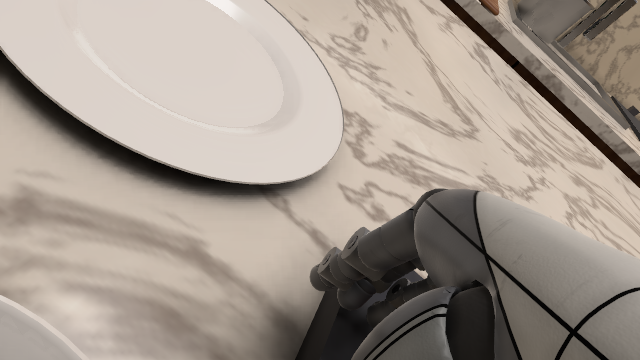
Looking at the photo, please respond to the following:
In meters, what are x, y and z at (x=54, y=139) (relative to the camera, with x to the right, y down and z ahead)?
(-0.140, -0.021, 0.222)

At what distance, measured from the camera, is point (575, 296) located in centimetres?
6.5

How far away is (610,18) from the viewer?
62.45 inches

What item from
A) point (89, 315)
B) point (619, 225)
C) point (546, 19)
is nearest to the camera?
point (89, 315)

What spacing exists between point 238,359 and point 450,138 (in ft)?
1.439

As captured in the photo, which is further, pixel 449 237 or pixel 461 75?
pixel 461 75

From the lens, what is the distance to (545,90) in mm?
1440

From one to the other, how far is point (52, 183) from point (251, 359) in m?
0.131

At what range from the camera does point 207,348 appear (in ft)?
0.668

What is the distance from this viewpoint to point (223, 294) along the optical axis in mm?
226

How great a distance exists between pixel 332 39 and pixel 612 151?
1.372 m

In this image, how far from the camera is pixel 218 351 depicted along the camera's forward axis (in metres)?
0.206

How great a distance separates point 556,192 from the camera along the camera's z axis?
70.2cm

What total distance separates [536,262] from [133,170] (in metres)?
0.219

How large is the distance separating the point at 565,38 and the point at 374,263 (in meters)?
2.042

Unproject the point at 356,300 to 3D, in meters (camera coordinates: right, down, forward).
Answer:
(0.019, 0.062, 0.216)

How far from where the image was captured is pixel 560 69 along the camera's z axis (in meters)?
1.488

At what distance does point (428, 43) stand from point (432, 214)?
0.746m

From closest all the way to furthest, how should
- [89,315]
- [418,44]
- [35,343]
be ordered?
[35,343] → [89,315] → [418,44]

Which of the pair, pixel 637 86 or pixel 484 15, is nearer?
pixel 484 15

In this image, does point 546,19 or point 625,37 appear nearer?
point 546,19

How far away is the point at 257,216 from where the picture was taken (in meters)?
0.274

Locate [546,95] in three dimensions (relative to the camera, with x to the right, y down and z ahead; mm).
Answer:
(775, -289, 1447)
